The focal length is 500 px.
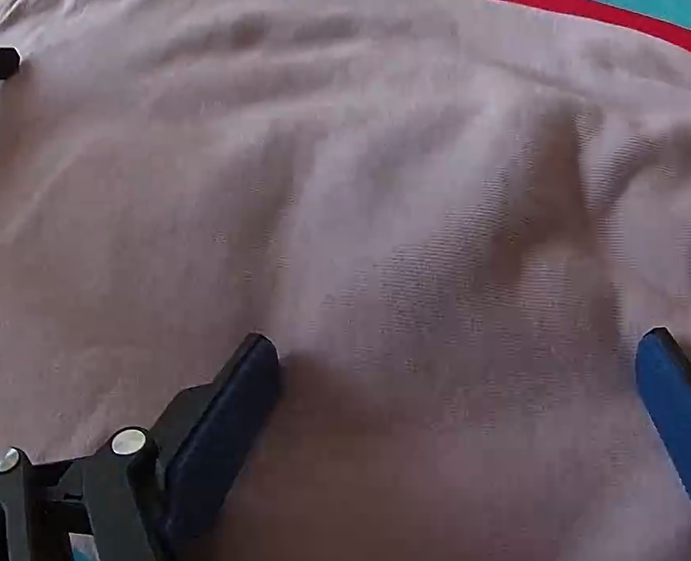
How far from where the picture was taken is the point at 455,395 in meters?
0.108

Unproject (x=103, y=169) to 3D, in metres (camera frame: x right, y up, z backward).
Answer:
(-0.091, 0.036, -0.165)

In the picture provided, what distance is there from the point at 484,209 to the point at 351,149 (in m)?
0.049

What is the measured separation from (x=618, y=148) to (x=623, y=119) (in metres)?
0.014

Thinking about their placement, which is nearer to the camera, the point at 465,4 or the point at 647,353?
the point at 647,353

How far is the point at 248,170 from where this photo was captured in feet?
0.509

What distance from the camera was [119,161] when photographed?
0.167 metres

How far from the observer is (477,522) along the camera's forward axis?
9.4 cm

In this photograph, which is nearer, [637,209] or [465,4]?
[637,209]

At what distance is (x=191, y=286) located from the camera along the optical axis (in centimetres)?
13.5

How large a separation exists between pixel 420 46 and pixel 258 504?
176mm

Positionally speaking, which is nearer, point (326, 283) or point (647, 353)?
point (647, 353)

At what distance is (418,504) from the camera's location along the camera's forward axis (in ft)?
0.322

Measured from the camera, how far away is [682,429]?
0.254 feet

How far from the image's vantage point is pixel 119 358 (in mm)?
126

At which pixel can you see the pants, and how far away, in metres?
[377, 176], 0.144 metres

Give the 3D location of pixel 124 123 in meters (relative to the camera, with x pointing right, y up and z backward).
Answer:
(-0.093, 0.059, -0.181)

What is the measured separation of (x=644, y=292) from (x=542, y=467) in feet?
0.172
